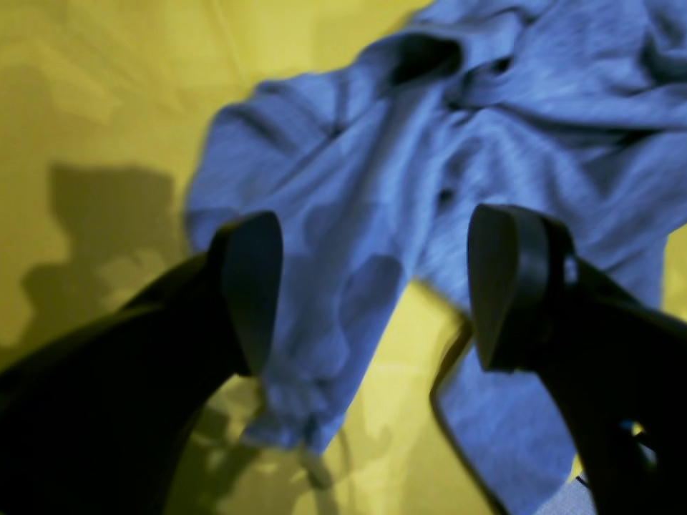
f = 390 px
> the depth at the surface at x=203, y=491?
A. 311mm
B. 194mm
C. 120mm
B. 194mm
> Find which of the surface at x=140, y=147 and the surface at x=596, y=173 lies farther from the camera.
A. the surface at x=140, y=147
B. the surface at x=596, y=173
B. the surface at x=596, y=173
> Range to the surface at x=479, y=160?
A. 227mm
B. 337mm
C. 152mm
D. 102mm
A. 227mm
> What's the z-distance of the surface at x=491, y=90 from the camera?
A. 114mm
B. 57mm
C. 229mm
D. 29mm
C. 229mm
